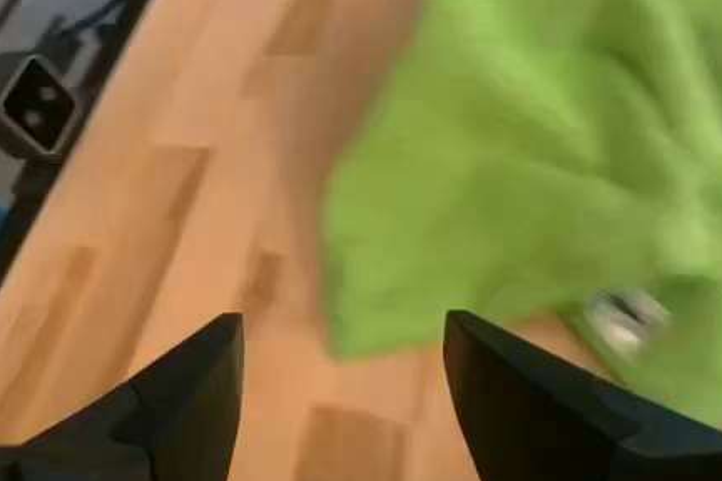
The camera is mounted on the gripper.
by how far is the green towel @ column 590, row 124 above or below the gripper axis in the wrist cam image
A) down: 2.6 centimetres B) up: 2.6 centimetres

B

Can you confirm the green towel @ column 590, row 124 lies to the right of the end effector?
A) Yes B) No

A

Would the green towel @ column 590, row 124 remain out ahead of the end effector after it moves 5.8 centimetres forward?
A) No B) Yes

B

